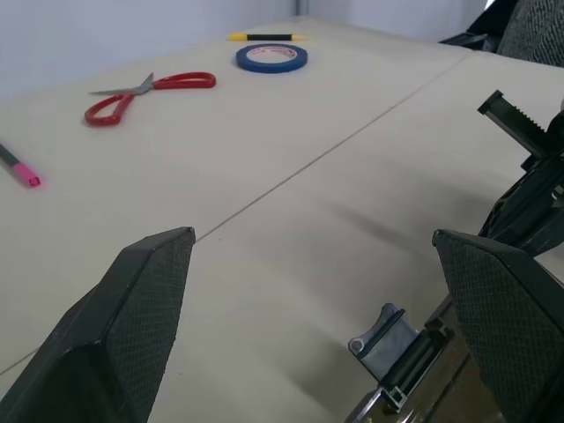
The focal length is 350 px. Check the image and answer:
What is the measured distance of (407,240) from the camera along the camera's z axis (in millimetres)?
247

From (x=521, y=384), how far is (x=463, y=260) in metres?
0.030

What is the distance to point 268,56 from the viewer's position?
0.554 m

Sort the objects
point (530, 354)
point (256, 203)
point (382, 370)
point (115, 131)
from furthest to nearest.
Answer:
1. point (115, 131)
2. point (256, 203)
3. point (382, 370)
4. point (530, 354)

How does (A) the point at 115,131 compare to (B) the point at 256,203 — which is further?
(A) the point at 115,131

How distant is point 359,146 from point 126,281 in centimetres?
31.2

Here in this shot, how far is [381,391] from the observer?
5.49 inches

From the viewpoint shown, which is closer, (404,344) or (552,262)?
(404,344)

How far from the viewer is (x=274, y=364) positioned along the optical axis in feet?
0.577

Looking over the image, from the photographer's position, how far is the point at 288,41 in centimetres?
62.8

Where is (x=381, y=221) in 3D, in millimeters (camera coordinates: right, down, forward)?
(76, 6, 261)

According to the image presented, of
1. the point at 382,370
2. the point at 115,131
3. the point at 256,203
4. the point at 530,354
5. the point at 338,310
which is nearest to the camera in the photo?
the point at 530,354

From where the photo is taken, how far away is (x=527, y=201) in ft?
0.562

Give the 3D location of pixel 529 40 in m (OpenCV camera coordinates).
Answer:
(0.540, -0.379, 0.737)

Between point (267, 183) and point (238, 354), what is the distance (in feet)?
0.509

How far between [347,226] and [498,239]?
0.105 metres

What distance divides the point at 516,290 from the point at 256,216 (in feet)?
0.690

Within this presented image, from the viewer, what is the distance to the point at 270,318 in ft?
0.644

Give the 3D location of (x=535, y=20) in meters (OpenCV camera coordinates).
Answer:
(0.547, -0.416, 0.728)

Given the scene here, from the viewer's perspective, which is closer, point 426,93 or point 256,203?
point 256,203

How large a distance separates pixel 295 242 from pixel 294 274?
0.095ft

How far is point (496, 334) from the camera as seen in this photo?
0.239 ft

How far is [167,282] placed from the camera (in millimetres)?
80
